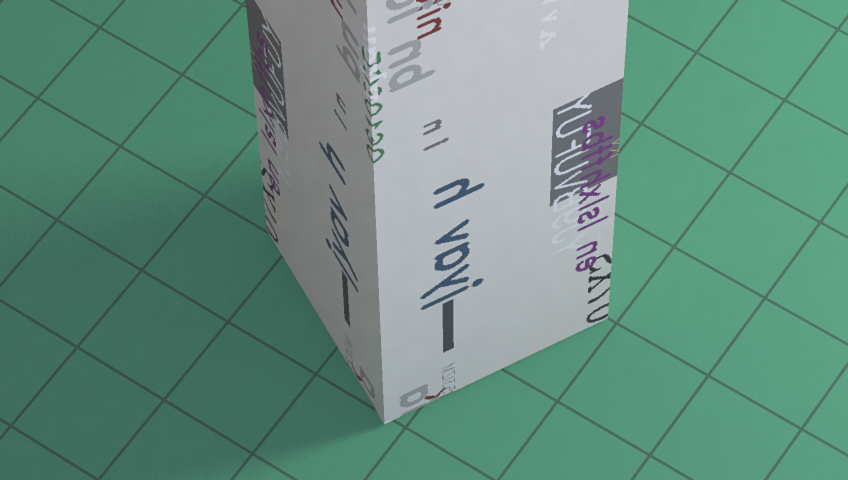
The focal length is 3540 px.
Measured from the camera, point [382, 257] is 85.6 centimeters away.
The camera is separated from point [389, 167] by 82.4 centimeters.
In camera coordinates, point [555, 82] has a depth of 83.1 centimeters.
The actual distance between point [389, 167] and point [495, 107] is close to 2.9 centimeters.
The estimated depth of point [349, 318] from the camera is 91.1 centimeters.
